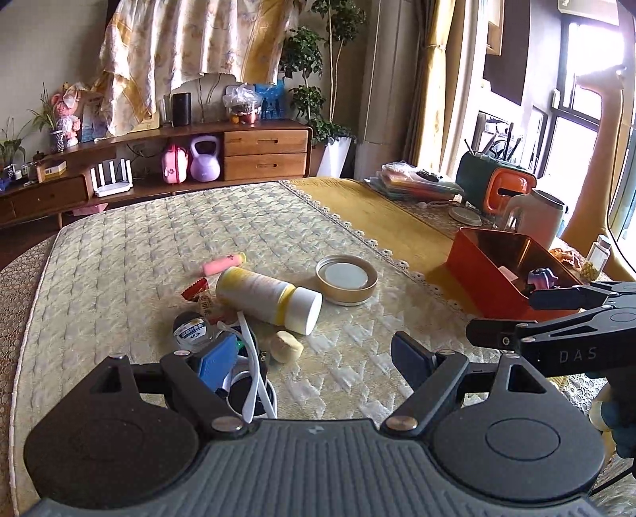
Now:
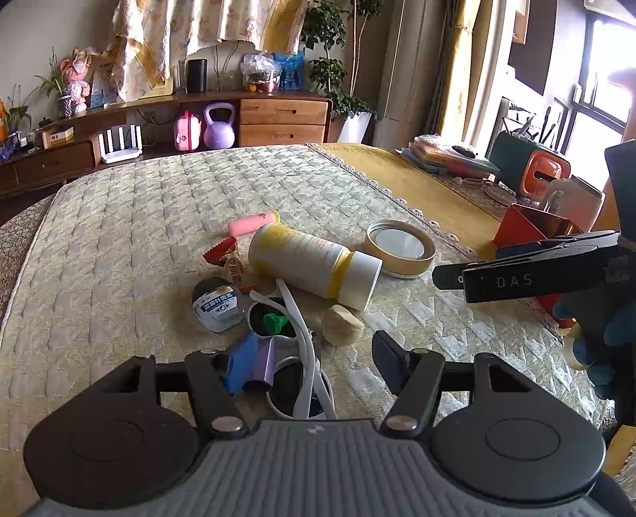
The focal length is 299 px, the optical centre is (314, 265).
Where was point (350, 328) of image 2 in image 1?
[290, 349]
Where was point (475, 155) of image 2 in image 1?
[439, 179]
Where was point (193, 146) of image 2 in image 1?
[180, 179]
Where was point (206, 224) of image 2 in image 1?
[185, 265]
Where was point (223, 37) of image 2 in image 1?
[205, 70]
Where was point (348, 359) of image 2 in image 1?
[291, 373]
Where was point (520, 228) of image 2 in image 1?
[467, 252]
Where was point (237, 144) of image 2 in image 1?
[222, 176]
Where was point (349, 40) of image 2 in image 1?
[327, 67]
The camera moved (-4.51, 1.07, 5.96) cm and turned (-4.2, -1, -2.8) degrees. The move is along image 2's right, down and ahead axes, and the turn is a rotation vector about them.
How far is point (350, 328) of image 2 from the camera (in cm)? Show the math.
Same point in image 1: (290, 349)
Lens distortion: small
Without the rotation = (290, 349) rotated by (4.2, 1, 2.8) degrees = (292, 325)
Disparity in x = 292 - 350 = -58 px
Pixels from centre = 292 - 314 = -22 px
Depth = (focal length * move right - pixels from centre * move ahead) / disparity = (299 * (-4.51) - (-22) * 5.96) / (-58) = (-1348.49 - (-131.12)) / (-58) = -1217.37 / (-58) = 21.0 cm
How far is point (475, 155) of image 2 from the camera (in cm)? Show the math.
Same point in image 1: (439, 179)
Lens distortion: too large to triangulate
Depth: about 60.3 cm
